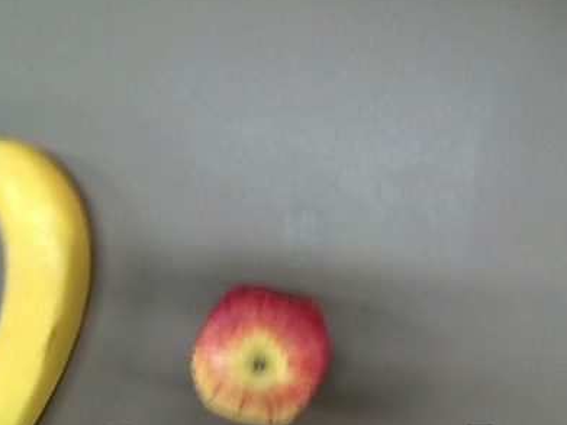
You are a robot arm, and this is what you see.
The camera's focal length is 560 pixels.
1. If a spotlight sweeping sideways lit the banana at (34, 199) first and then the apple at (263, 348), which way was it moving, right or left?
right
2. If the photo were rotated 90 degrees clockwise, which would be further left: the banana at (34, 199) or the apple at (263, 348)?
the apple
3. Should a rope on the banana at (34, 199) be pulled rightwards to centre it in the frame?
yes
